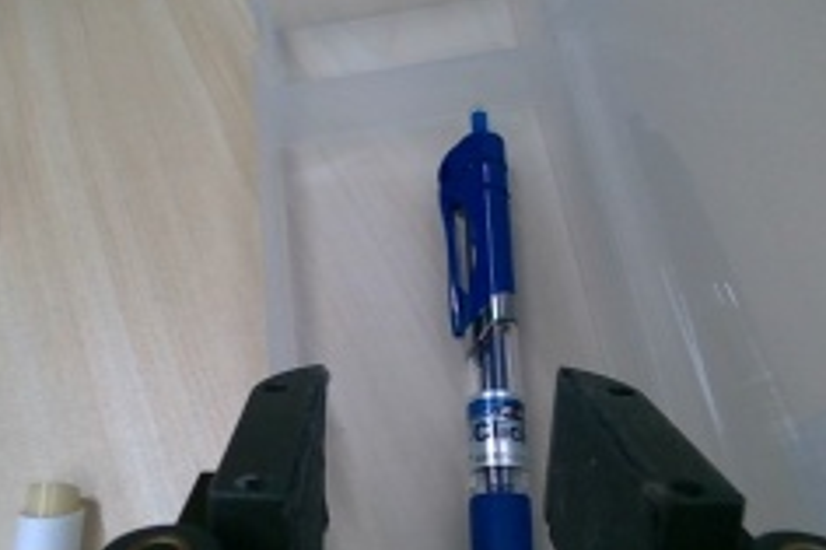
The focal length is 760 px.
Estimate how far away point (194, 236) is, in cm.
18.9
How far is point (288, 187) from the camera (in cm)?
19.1
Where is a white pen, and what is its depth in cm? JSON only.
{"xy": [50, 520], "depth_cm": 15.1}
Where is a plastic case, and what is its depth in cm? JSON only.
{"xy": [803, 64], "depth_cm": 11.1}
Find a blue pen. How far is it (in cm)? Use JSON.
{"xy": [474, 169], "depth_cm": 17.3}
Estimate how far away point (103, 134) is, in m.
0.205
